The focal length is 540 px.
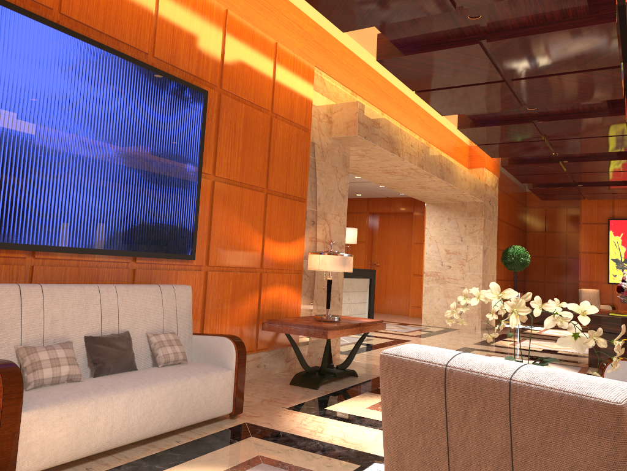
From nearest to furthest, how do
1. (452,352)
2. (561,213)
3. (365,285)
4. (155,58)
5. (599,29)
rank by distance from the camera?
(452,352), (155,58), (599,29), (365,285), (561,213)

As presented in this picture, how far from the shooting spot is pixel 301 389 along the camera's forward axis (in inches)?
197

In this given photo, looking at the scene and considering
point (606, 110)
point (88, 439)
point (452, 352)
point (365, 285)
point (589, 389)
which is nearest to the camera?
point (589, 389)

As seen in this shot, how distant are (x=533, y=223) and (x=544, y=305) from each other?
1641 cm

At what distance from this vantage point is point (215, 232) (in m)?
4.84

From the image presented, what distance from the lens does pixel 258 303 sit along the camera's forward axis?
5.40 metres

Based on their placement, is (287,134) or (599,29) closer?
(599,29)

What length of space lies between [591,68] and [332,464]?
461 cm

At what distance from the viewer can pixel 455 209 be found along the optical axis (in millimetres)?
12060

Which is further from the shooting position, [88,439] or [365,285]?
[365,285]

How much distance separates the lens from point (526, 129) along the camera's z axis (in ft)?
25.7

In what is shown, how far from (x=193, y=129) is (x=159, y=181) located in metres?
0.59

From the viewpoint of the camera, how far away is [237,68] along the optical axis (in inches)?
201

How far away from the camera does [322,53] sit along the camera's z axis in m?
6.52

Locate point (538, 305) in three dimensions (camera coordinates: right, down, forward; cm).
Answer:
(103, 42, 249)

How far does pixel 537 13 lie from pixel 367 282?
7.39m

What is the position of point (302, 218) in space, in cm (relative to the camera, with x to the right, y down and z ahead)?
(-13, 5, 606)

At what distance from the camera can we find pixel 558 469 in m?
0.95

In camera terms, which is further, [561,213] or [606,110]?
[561,213]

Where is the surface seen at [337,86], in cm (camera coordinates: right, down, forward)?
(30, -161, 685)

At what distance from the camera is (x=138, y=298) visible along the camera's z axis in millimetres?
3743

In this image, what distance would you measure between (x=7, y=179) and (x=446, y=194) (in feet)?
29.2

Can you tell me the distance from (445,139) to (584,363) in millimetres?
4785
